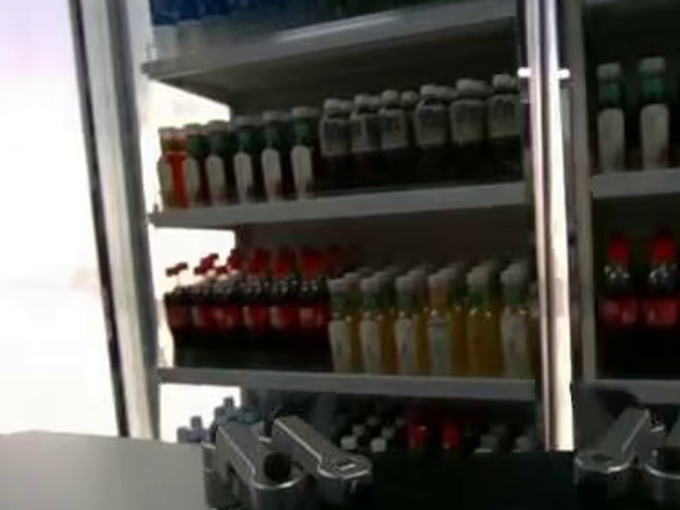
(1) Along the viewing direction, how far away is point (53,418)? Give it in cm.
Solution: 267.5 centimetres
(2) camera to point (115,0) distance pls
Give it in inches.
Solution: 90.1 inches
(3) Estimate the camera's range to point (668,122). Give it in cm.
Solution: 94.5 centimetres
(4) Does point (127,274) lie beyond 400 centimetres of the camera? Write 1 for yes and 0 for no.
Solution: 0
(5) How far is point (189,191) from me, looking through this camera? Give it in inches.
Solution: 56.4 inches
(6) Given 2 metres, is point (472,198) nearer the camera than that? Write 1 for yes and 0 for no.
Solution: 1
